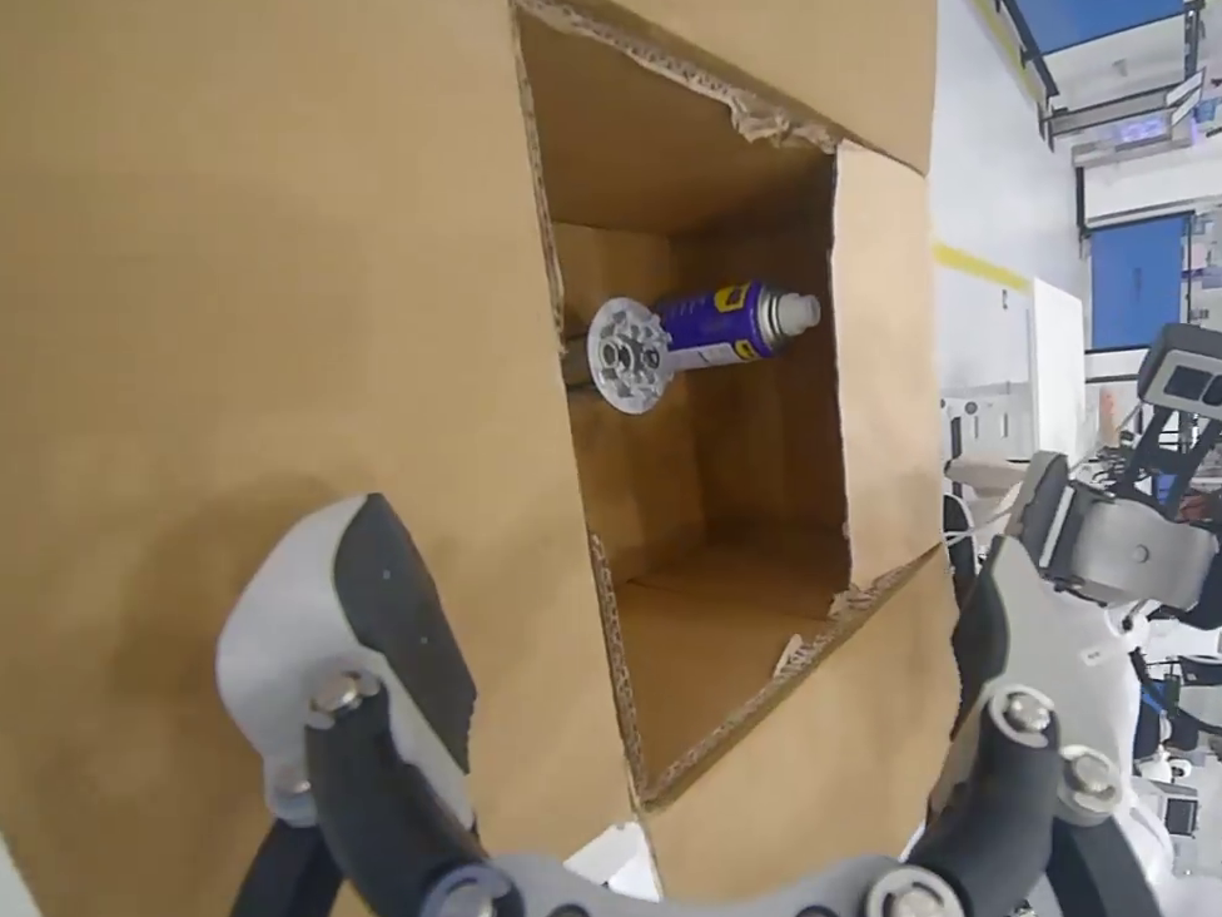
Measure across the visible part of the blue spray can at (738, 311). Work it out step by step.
Physical size ≈ 4.4 cm
Edges: (732, 284), (750, 361)
Size in the image = sqrt((750 - 732)^2 + (361 - 284)^2) = 79 px
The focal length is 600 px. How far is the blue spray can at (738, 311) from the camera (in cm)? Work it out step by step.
Distance from the camera = focal length * physical size / size in the image = 600 * 4.4 / 79 = 33.4 cm
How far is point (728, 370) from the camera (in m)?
0.411
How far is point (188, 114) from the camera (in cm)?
9.5
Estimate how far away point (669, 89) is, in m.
0.205
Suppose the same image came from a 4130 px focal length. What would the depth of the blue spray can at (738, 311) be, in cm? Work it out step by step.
Distance from the camera = focal length * physical size / size in the image = 4130 * 4.4 / 79 = 230.0 cm
